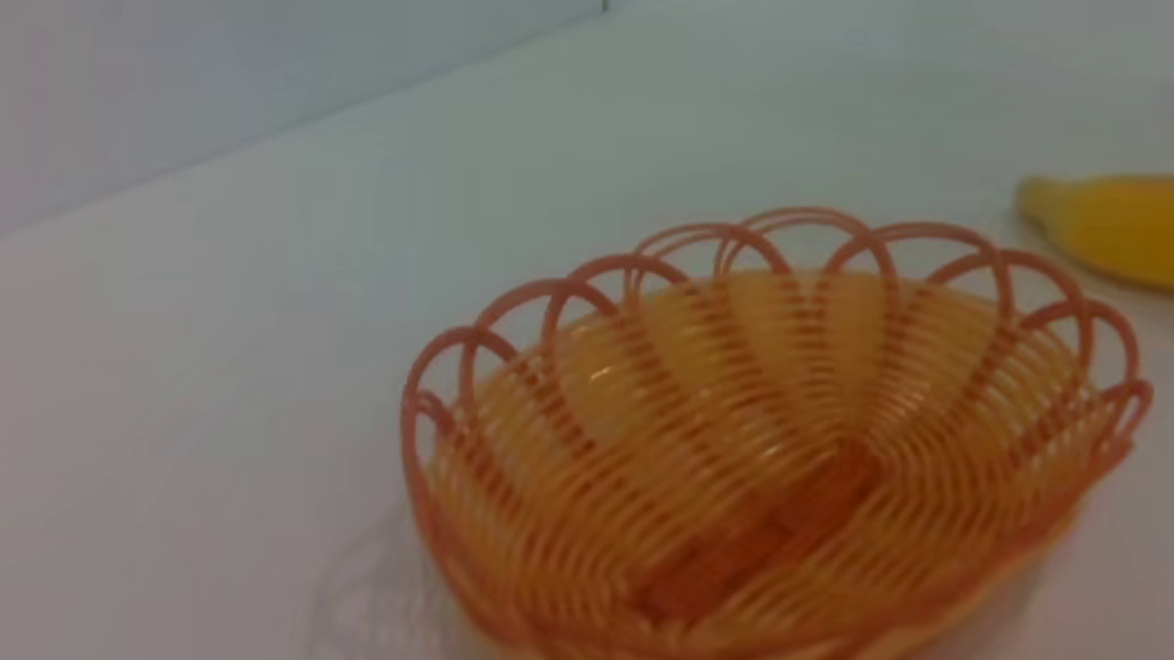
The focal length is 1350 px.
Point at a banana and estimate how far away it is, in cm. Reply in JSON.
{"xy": [1161, 230], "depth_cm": 40.6}
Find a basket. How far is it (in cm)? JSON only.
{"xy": [505, 347], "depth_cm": 30.6}
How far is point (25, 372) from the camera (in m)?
0.393
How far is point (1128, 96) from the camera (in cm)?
57.0
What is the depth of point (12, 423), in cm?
36.8
